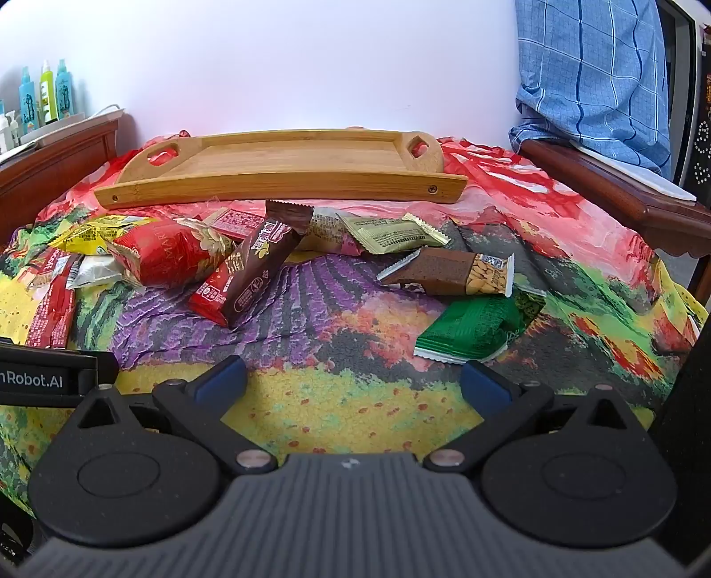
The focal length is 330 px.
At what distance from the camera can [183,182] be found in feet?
0.888

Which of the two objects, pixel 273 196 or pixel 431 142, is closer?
pixel 273 196

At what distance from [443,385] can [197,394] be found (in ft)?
0.352

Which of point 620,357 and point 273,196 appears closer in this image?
point 620,357

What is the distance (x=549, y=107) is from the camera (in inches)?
20.94

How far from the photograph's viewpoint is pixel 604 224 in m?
0.313

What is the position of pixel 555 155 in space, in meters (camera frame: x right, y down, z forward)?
(0.386, -0.240, 0.508)

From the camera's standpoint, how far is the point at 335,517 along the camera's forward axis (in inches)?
1.64

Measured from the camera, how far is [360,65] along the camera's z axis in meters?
0.604

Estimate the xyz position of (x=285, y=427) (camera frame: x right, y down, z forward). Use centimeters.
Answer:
(-2.8, 6.1, 12.7)

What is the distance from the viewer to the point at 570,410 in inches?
2.78

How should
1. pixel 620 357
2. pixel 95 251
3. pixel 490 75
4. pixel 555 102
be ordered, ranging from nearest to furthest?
1. pixel 620 357
2. pixel 95 251
3. pixel 555 102
4. pixel 490 75

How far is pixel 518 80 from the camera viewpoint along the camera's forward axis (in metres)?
0.599

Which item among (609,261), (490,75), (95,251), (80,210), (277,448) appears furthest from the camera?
(490,75)

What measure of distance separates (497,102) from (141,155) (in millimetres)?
723

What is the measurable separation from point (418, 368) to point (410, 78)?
2.234 ft

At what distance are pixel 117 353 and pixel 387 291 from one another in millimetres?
161

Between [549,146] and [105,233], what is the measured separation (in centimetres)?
72.7

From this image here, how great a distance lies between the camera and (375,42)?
1.879ft

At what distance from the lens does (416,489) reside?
0.157 feet

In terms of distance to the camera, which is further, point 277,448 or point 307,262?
point 307,262

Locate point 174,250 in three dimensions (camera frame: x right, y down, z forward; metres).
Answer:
(-0.096, -0.017, 0.161)

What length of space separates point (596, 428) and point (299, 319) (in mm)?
145
